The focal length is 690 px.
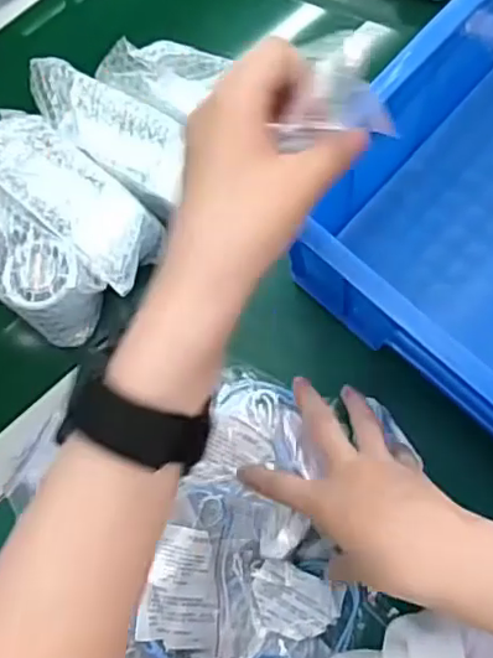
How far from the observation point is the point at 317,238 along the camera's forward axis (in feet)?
1.444

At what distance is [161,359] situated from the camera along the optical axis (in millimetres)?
275

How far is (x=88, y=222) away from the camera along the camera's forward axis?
556mm

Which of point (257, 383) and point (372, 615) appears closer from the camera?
point (257, 383)

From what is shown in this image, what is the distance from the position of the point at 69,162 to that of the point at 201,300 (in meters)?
0.340

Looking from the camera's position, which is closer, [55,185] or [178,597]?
[178,597]

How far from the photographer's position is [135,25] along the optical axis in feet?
2.532

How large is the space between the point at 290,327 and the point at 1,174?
10.32 inches

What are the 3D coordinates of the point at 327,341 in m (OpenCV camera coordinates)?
(0.069, 0.010, 0.578)

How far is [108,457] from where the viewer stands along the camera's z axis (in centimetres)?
28.3

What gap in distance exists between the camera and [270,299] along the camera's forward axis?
0.582 metres

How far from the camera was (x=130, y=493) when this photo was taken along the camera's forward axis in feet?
0.940

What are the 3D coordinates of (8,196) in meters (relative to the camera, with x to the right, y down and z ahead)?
(-0.187, -0.106, 0.564)

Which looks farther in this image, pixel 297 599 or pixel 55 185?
pixel 55 185

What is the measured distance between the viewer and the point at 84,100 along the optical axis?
57.8 centimetres

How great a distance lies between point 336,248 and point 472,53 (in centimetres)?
28.5

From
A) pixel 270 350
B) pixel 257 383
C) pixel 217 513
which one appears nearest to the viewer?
pixel 257 383

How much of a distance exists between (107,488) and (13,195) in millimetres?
351

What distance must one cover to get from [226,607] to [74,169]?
1.169ft

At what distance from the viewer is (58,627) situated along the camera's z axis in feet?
0.905

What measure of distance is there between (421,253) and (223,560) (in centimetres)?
29.0

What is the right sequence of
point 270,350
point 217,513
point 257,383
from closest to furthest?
point 257,383 < point 217,513 < point 270,350

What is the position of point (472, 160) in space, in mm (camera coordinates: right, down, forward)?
(198, -148, 579)
